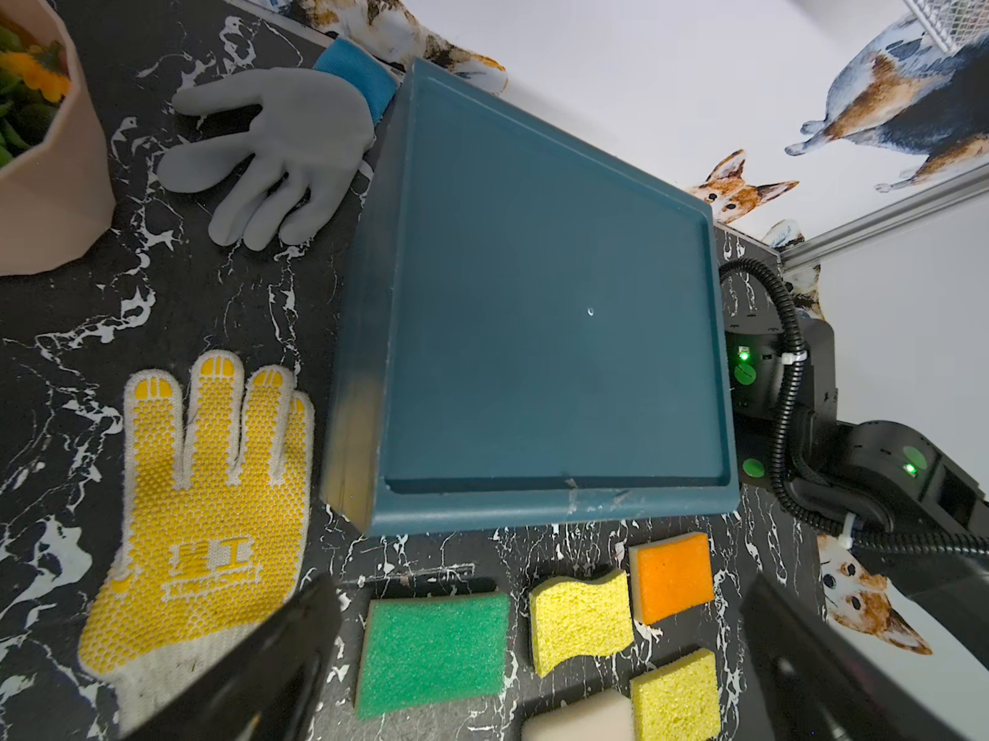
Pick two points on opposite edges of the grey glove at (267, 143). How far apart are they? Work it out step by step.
Physical span ≈ 14.7 cm
Opposite edges: (254, 249), (277, 67)
Span in the image = sqrt((277 - 254)^2 + (249 - 67)^2) = 183 px
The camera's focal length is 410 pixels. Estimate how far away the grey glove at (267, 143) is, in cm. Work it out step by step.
Distance from the camera = focal length * physical span / span in the image = 410 * 14.7 / 183 = 32.9 cm
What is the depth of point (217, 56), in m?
0.341
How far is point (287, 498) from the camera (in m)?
0.300
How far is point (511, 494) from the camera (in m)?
0.162
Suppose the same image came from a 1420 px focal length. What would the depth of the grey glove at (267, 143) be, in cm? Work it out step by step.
Distance from the camera = focal length * physical span / span in the image = 1420 * 14.7 / 183 = 114.1 cm
